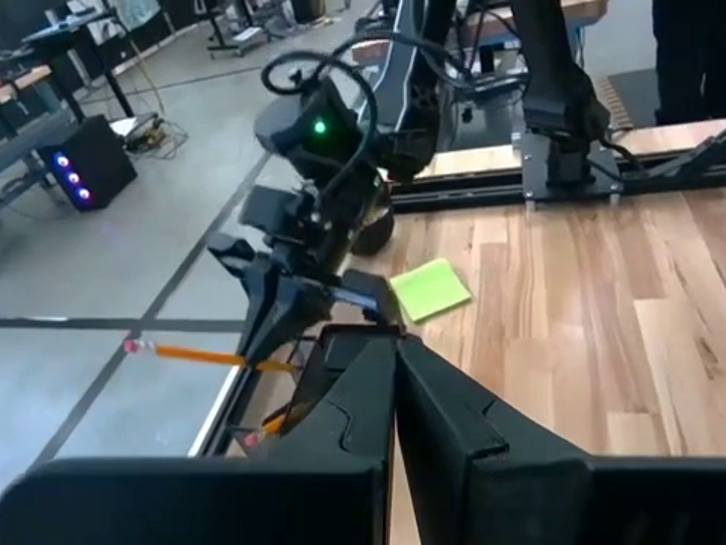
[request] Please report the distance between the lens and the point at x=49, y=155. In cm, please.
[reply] 305.1 cm
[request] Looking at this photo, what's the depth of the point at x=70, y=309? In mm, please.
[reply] 2395 mm
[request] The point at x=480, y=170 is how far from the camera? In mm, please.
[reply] 780 mm
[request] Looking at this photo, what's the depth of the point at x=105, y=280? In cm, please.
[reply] 252.6 cm
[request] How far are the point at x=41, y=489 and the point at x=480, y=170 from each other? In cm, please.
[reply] 79.4 cm
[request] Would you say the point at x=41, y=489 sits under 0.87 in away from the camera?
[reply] no
